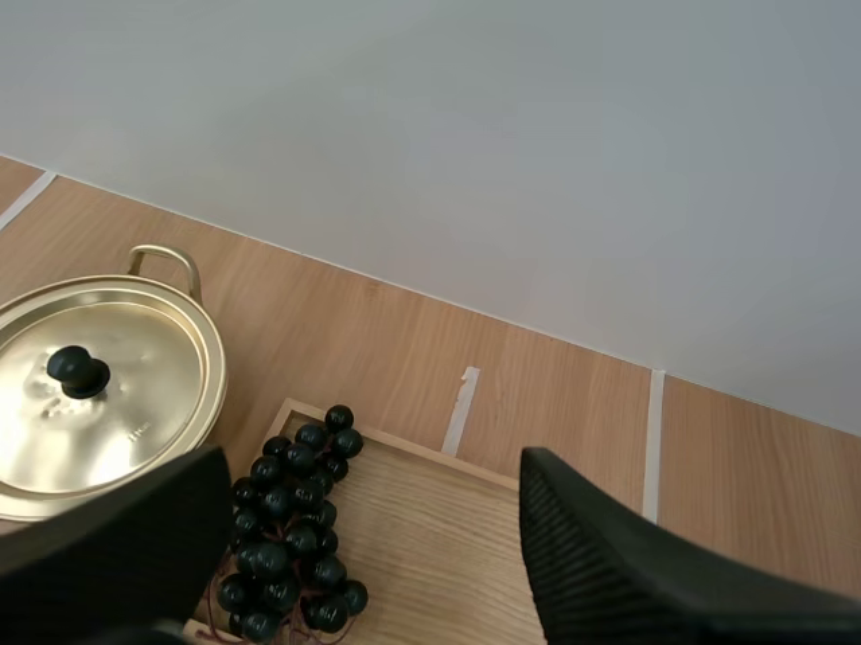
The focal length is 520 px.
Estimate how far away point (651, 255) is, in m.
0.38
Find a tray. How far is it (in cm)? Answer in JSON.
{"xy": [425, 527], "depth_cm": 37.0}
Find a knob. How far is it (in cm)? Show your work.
Pixel: (82, 375)
Opposite edges: (57, 351), (98, 392)
Size in the image = √((98 − 57)² + (392 − 351)²) = 58 px
Physical size ≈ 3.3 cm
Depth = focal length × physical size ÷ size in the image = 520 × 3.3 ÷ 58 = 29.6 cm
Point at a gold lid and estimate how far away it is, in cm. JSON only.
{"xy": [115, 370], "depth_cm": 33.2}
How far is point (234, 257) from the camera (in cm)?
48.8
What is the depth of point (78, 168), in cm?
49.5
